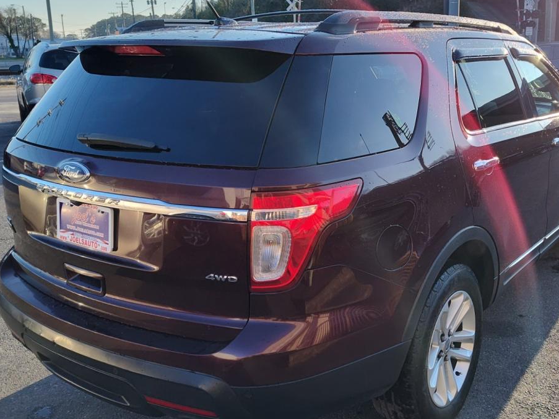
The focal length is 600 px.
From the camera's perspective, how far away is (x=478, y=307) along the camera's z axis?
117 inches

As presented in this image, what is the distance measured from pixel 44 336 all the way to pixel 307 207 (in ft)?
4.20

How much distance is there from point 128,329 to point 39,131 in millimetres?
1042

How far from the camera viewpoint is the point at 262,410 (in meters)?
2.14

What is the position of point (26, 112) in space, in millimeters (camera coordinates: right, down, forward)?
(-5267, -2065, 13182)

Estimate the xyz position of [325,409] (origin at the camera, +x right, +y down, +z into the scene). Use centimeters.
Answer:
(18, 74, 226)

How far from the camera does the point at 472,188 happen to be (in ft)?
9.15

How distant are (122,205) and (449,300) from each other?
4.85 ft

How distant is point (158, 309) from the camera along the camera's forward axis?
7.38 ft

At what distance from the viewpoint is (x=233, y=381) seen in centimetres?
209

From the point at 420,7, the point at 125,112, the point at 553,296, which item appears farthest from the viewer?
the point at 420,7

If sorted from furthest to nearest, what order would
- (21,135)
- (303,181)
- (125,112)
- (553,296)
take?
1. (553,296)
2. (21,135)
3. (125,112)
4. (303,181)

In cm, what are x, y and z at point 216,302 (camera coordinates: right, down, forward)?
(-21, 32, 214)

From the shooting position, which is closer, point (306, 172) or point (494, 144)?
point (306, 172)

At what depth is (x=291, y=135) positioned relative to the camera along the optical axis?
208 centimetres

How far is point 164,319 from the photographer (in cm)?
223

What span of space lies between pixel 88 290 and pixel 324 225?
998mm

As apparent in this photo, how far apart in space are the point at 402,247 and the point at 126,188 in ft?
3.48

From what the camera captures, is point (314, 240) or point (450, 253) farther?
point (450, 253)

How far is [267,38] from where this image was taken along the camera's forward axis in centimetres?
228

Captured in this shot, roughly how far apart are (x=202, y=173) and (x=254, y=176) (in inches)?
7.5

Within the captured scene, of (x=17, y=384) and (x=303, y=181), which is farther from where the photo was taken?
(x=17, y=384)

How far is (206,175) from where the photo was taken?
81.7 inches
